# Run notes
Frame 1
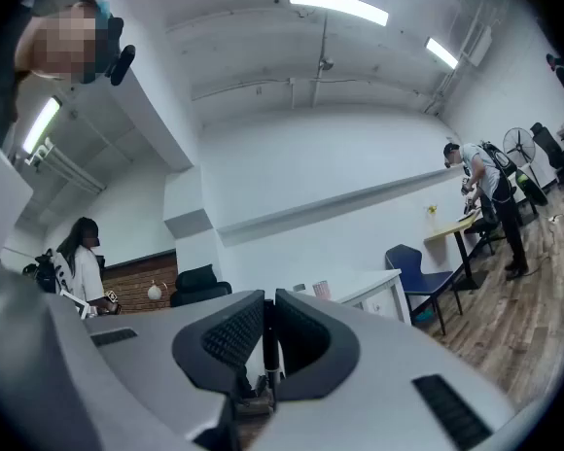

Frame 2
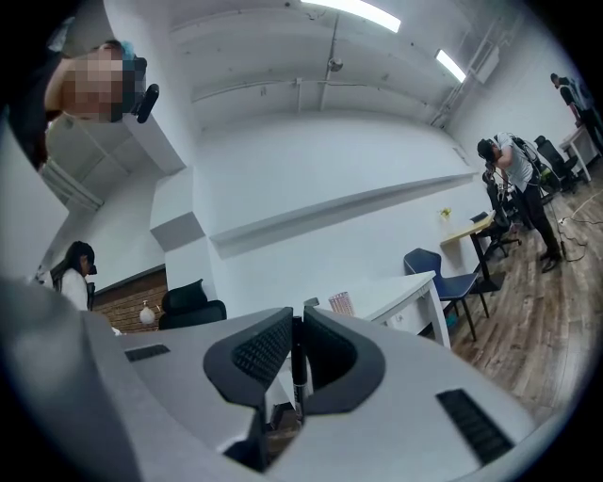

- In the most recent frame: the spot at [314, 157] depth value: 134 cm
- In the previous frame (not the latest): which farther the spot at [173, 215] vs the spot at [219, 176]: the spot at [219, 176]
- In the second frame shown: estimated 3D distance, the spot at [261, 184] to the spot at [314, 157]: 62 cm
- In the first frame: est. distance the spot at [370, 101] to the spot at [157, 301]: 450 cm
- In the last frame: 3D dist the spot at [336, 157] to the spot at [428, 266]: 142 cm
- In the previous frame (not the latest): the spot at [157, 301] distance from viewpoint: 114 cm
